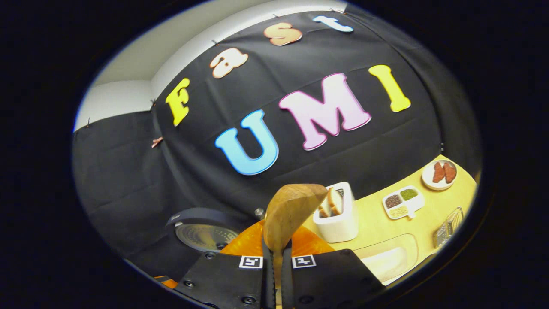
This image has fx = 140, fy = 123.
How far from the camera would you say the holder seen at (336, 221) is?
0.334 m.
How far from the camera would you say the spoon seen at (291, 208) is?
0.079 m.
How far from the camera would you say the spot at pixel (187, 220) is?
0.228 m.
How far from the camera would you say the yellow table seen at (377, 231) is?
0.312 m.
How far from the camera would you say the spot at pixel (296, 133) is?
0.630 m.
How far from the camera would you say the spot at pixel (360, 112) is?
0.526 m.
